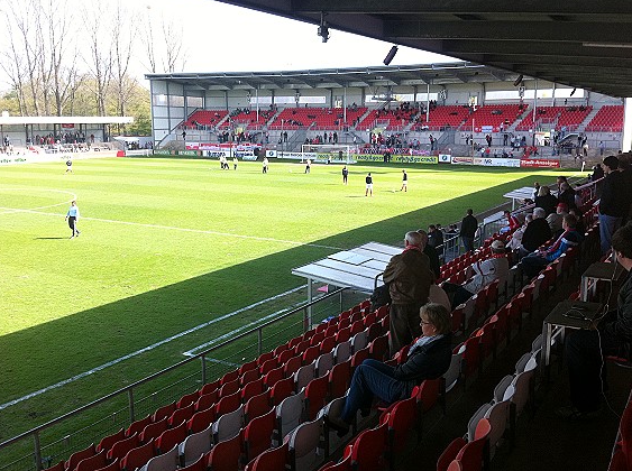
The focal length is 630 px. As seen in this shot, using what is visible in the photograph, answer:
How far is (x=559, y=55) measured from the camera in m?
11.1

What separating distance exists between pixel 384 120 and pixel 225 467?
61138mm

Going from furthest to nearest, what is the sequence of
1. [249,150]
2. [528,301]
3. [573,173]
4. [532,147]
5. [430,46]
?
[249,150], [532,147], [573,173], [430,46], [528,301]

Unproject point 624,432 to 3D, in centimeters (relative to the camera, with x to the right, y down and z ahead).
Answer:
(197, 126, 398)

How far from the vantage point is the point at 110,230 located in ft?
75.9

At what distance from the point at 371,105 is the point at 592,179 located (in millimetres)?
47056

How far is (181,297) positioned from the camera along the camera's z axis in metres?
14.6

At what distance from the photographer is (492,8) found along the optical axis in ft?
22.6

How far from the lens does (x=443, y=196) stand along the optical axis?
3130 centimetres

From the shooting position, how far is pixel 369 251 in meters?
13.0

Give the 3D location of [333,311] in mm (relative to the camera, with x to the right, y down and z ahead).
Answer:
(355, 1497, 12400)

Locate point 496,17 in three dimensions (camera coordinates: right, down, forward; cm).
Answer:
(233, -282, 811)

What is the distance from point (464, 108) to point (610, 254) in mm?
54674

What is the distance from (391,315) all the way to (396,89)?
6070cm

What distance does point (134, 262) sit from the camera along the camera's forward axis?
18.1m

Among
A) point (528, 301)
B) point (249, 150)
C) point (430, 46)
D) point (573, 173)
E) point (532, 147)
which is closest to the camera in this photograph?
point (528, 301)

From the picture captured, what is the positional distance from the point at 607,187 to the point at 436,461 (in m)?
6.29

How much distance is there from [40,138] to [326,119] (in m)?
30.4

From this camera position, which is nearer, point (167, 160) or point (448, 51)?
point (448, 51)

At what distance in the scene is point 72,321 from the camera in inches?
514

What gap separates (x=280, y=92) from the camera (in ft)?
240

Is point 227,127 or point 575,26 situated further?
point 227,127
